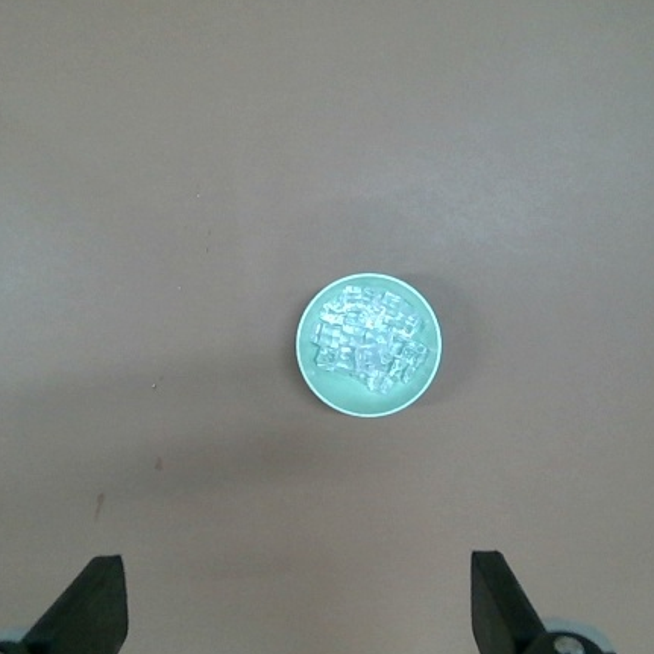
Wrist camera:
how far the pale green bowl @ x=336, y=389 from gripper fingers ~41.2 centimeters.
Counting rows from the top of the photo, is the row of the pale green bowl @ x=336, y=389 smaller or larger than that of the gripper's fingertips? Smaller.
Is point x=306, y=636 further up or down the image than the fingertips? Down.
